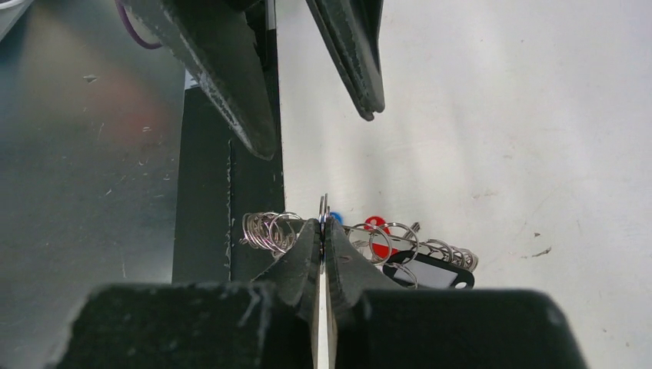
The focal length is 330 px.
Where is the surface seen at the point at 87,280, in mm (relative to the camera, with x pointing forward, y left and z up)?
(364, 265, -104)

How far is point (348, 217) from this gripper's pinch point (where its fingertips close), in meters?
0.181

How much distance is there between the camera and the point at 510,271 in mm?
284

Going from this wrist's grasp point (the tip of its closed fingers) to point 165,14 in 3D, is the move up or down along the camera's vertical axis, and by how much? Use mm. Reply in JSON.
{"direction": "up", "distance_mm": 74}

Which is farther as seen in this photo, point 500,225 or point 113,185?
point 113,185

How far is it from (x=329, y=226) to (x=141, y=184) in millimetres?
341

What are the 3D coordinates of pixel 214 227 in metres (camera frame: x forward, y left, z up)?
(0.354, 0.120, -0.042)

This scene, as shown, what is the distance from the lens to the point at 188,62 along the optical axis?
0.114 metres

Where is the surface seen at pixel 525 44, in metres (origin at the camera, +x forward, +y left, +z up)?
(0.350, -0.212, 0.153)

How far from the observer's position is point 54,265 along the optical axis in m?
0.379

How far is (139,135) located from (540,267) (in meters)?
0.458

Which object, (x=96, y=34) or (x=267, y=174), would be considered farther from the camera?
(x=96, y=34)

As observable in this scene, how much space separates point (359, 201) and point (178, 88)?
280 mm

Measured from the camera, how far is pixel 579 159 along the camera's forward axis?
0.994 ft

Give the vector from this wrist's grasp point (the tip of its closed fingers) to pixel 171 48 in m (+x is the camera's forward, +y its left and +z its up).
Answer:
(-0.037, 0.052, 0.065)

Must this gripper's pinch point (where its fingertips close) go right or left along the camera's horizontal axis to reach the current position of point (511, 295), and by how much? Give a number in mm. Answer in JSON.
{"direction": "right", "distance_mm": 20}

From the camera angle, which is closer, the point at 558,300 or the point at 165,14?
the point at 165,14

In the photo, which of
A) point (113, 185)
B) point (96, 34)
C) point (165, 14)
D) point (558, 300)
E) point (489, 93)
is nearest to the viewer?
point (165, 14)

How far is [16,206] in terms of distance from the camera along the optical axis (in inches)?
16.46

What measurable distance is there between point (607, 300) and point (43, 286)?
0.558 metres

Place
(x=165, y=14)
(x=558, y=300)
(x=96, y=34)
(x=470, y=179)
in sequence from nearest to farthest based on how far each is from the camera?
(x=165, y=14) → (x=558, y=300) → (x=470, y=179) → (x=96, y=34)

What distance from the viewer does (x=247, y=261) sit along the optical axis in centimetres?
33.4

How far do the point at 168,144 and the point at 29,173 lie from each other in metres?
0.204

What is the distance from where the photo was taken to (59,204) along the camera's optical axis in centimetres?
40.5

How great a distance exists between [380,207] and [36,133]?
1.569ft

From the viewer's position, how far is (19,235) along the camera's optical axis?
403mm

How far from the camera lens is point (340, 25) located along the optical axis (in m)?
0.100
